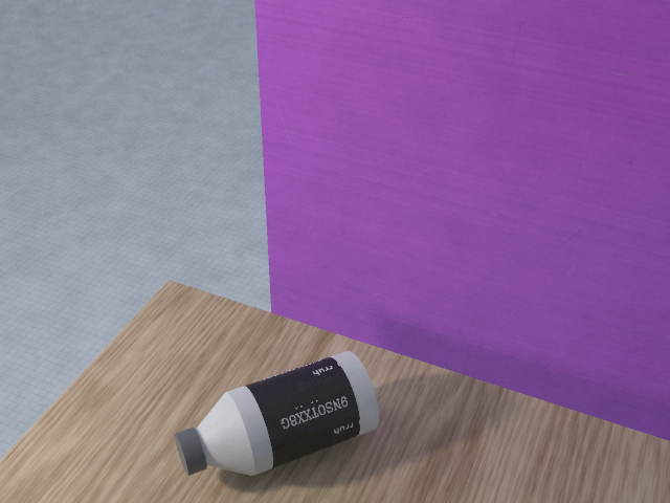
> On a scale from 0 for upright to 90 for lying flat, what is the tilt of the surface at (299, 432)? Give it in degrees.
27
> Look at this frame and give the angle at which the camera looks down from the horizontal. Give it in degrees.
39
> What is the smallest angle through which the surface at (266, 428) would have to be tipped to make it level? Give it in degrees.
43
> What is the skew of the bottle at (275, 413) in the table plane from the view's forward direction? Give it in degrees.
64
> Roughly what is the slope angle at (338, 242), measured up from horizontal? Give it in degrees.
90
